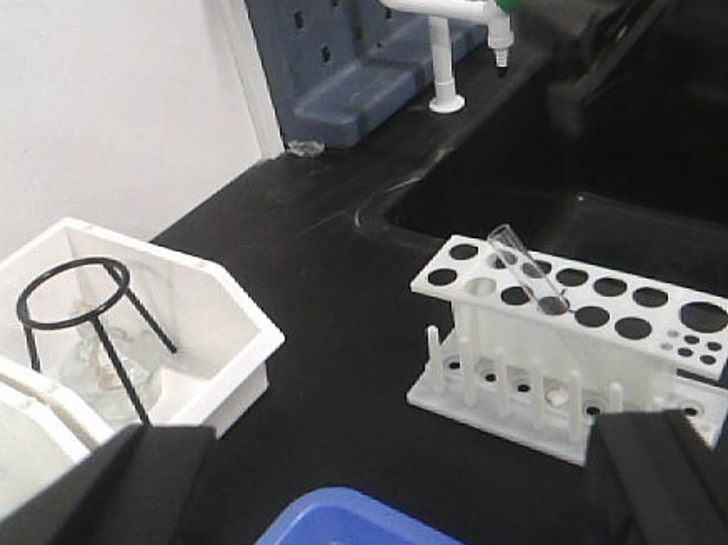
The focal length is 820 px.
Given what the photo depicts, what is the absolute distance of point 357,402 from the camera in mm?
658

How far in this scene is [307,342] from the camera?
0.72 meters

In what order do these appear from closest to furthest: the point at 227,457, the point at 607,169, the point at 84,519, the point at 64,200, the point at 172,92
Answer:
the point at 84,519 → the point at 227,457 → the point at 64,200 → the point at 172,92 → the point at 607,169

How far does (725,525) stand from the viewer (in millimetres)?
97

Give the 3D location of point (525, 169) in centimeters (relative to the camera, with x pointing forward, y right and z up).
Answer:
(111.4, 22.2, 14.1)

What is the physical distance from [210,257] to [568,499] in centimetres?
45.5

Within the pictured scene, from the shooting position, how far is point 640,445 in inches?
4.47

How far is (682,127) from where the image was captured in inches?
42.14

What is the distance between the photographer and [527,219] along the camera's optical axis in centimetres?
115.3

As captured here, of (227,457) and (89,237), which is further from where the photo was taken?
(89,237)

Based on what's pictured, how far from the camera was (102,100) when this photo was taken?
0.81 meters

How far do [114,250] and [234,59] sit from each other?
0.32 metres

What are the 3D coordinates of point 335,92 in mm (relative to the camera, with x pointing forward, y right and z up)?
(1002, -34, 220)

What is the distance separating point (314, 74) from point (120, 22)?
0.26 meters

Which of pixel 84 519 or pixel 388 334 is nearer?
pixel 84 519

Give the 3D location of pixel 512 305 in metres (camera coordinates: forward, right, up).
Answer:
(0.575, 0.105, -0.024)

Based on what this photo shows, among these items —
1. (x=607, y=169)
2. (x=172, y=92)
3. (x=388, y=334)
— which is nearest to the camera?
(x=388, y=334)

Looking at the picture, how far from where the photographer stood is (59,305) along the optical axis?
0.68 meters

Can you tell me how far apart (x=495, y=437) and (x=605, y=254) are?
581mm

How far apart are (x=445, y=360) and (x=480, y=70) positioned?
22.46 inches

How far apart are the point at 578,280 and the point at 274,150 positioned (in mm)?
517

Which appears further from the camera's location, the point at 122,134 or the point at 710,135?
the point at 710,135

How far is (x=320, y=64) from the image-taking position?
100.6 centimetres
